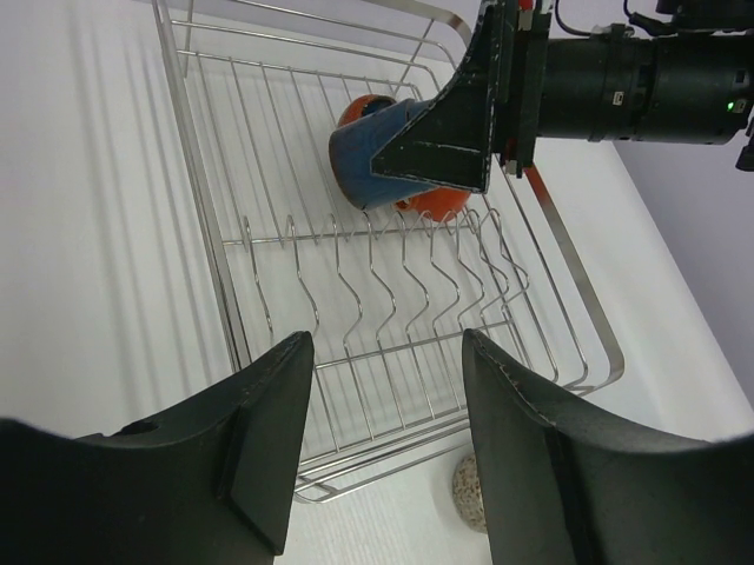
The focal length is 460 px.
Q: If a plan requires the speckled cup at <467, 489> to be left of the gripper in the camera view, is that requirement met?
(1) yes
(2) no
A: (2)
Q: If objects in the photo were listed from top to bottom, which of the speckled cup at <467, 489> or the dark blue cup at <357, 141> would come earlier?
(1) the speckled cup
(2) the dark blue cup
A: (2)
